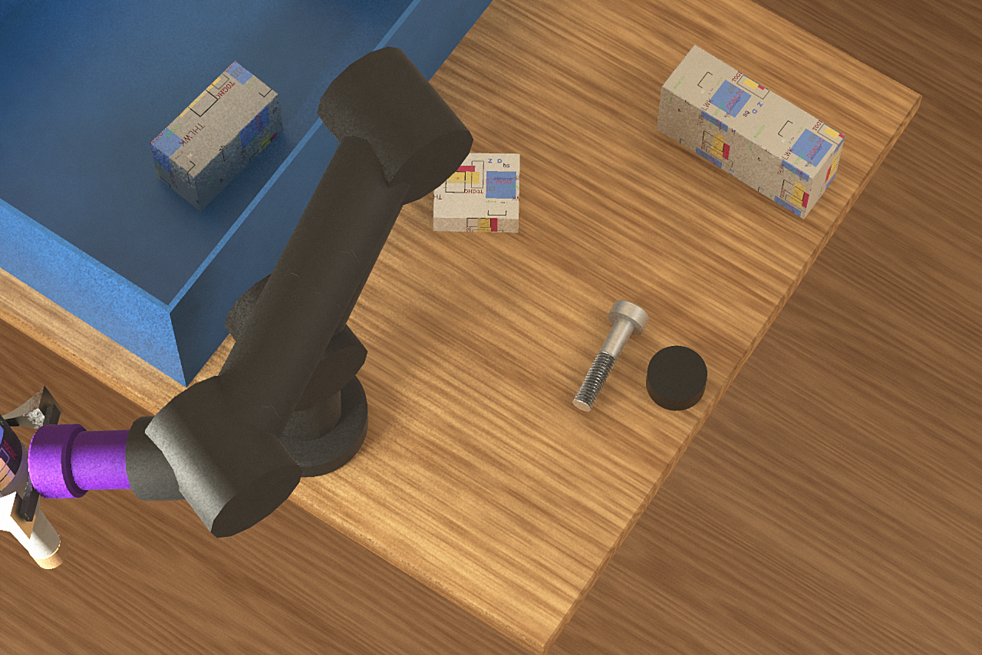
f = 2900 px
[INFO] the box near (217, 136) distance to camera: 2.8 m
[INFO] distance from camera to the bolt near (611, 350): 2.8 m
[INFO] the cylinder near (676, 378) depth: 2.8 m
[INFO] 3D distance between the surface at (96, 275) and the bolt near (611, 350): 0.5 m
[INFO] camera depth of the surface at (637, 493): 2.7 m
